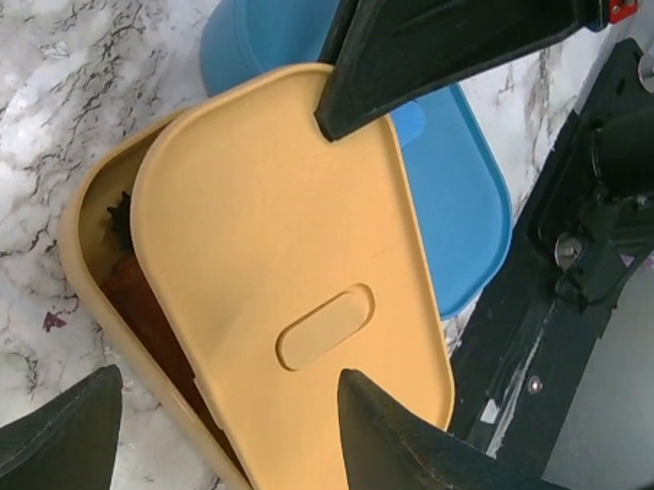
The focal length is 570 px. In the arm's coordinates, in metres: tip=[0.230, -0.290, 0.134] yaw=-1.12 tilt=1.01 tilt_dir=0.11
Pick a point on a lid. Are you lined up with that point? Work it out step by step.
Lid: pixel (281, 253)
Going straight down, the gripper lands at: (141, 368)
Offset right in the image ≈ 0.037 m
Offset up in the image ≈ 0.041 m
Image right, in the arm's axes = (cos(yaw), sin(yaw)) = (cos(-1.12), sin(-1.12)) = (0.436, -0.900)
Image up, in the arm's axes = (-sin(yaw), cos(yaw)) = (0.900, 0.436)
Move = offset right * image right + offset up * image up = 0.037 * (0.436, -0.900) + 0.041 * (0.900, 0.436) = (0.053, -0.015) m
New position = tip + move = (0.230, -0.290) + (0.053, -0.015) = (0.283, -0.305) m
Distance to move = sqrt(0.053^2 + (-0.015)^2) = 0.055 m
Lined up (within 0.02 m)? 0.055 >= 0.02, so no
